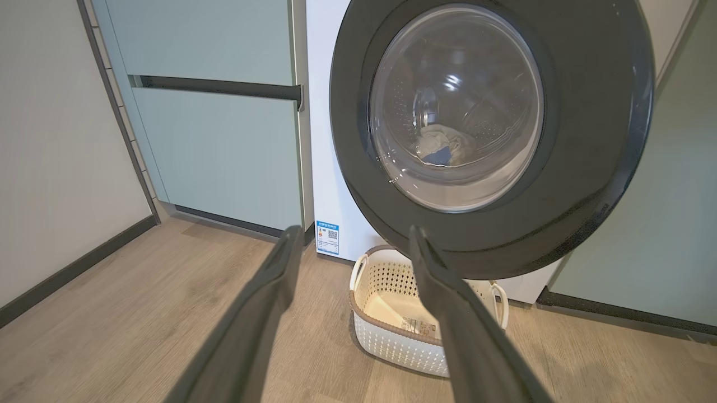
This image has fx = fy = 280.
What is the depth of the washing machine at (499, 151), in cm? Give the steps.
Physical size ≈ 54.4 cm
Edge pixels: (312, 151), (642, 151)
Size in pixels = 642 - 312 = 330 px
Depth = focal length · physical size / size in pixels = 280 · 54.4 / 330 = 46.2 cm
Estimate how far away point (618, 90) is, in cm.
22.6
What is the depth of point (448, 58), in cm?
48.5
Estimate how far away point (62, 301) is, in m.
0.674
